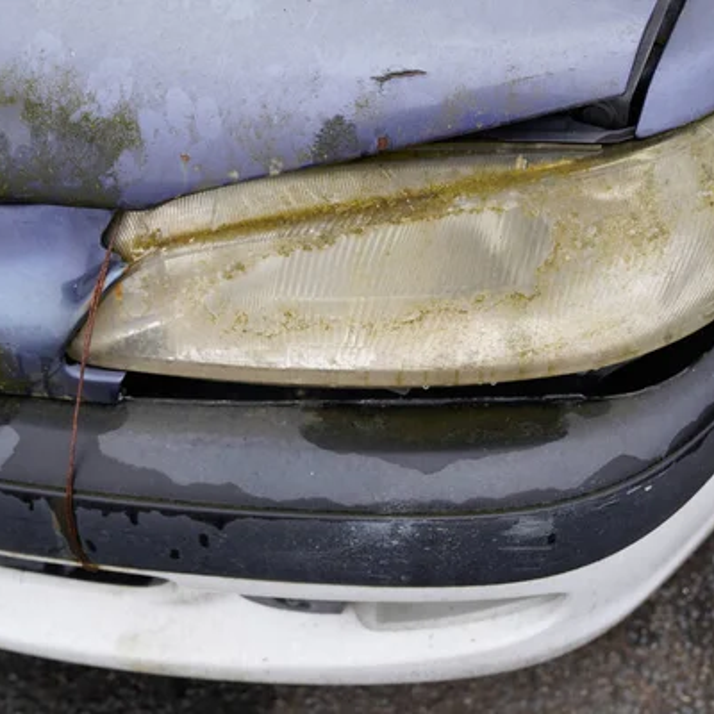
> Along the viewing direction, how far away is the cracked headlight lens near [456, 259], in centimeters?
118.9 cm.
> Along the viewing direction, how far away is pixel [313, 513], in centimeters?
119.4 cm.
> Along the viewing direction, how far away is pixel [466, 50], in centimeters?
117.2 cm.
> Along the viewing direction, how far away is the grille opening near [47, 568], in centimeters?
138.7 cm.
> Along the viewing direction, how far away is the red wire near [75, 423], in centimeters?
120.0 cm.
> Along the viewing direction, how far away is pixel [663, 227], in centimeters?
119.4 cm.
